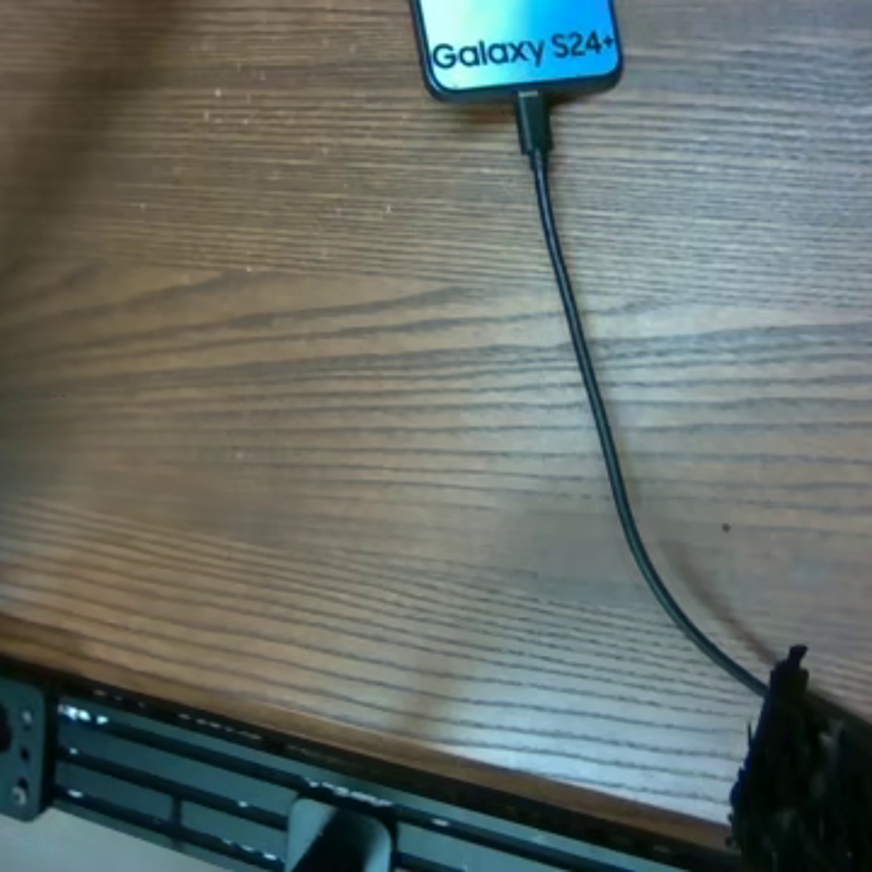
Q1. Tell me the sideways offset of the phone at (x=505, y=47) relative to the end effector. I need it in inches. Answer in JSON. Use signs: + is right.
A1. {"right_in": 2}

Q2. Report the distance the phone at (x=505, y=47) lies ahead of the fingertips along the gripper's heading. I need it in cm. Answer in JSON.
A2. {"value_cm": 26}

